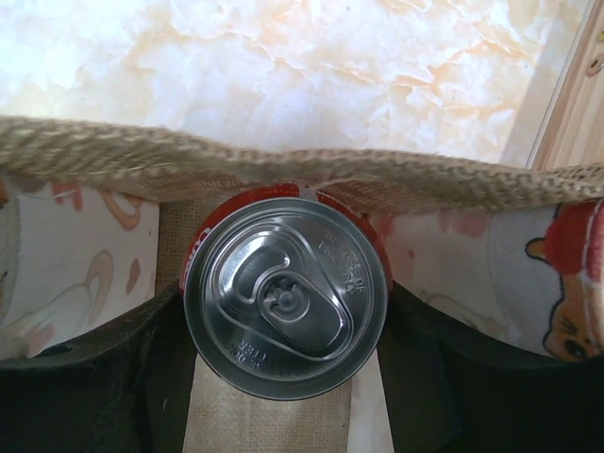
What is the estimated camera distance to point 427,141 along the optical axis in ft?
0.738

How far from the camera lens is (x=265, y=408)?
0.684ft

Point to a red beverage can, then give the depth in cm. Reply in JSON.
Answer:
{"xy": [286, 302], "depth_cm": 10.1}

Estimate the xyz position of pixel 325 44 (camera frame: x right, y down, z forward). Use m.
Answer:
(0.014, -0.110, 0.218)

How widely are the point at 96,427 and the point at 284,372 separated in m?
0.050

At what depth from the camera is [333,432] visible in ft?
0.696

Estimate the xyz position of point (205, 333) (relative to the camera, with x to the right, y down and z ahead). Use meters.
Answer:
(-0.027, 0.029, 0.104)

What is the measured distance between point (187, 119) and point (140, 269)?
9.0cm

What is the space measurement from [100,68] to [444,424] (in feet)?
0.756

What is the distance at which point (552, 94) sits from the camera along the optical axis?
235mm

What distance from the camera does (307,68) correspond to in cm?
21.7

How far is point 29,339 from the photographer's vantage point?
92 mm

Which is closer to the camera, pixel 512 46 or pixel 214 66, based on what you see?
pixel 214 66

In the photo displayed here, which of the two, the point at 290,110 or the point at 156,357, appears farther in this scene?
the point at 290,110

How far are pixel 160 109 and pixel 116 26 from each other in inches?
2.07

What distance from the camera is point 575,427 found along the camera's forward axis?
0.152ft

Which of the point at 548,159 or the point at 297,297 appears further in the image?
the point at 548,159

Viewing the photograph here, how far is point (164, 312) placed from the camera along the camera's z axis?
0.328 feet
